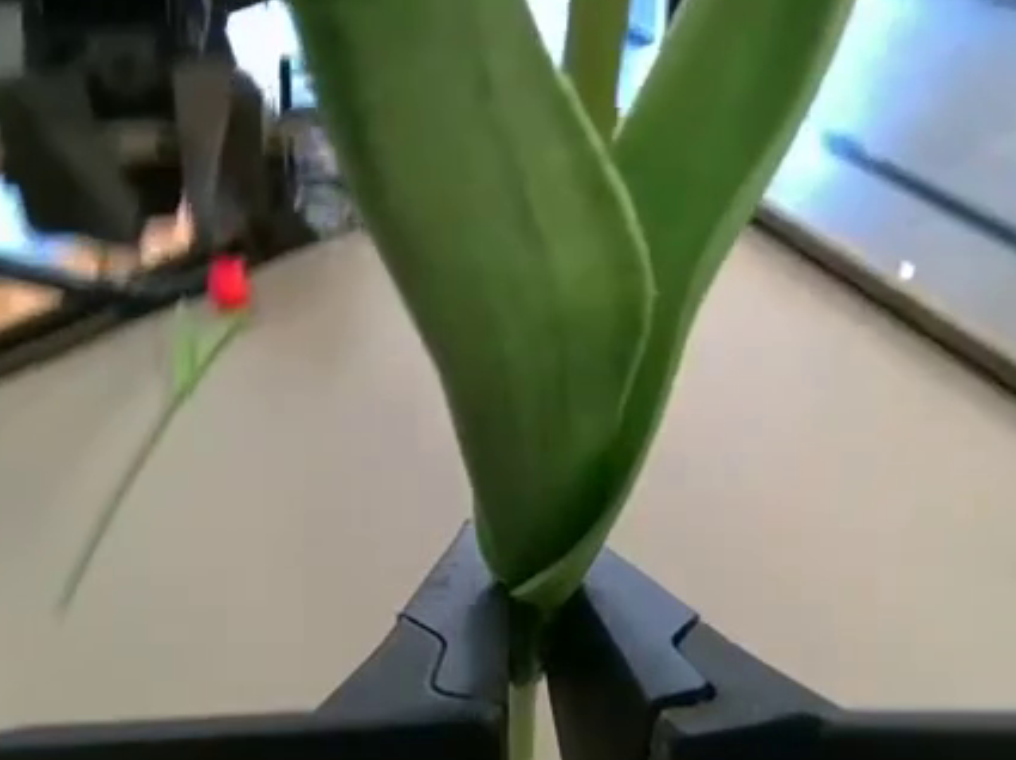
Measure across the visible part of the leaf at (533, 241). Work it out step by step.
Real span ≈ 2.4 cm
Opposite edges: (400, 291), (630, 205)
Apparent span = √((630 - 400)² + (291 - 205)²) = 246 px
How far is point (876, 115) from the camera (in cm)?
235.7
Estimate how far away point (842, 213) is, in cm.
208.4
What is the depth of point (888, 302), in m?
0.62
